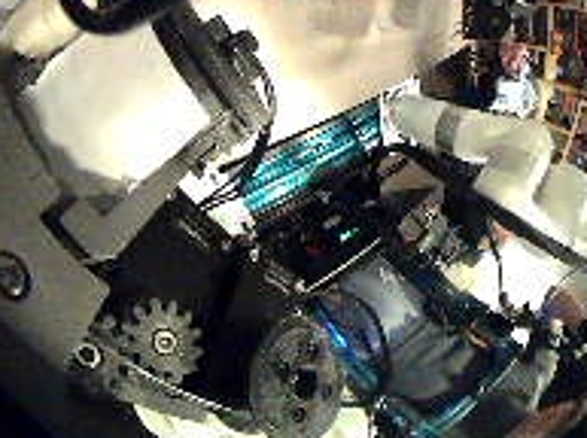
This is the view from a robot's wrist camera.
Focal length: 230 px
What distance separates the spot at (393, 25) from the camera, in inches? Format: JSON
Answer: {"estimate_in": 8.8}
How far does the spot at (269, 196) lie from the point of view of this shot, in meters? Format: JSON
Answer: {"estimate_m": 0.433}
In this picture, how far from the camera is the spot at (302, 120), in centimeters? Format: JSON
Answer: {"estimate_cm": 26.4}
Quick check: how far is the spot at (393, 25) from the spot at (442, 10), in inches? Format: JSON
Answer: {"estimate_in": 5.9}
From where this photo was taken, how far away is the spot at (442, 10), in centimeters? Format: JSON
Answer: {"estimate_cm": 23.6}
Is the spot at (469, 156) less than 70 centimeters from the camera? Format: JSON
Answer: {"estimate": true}
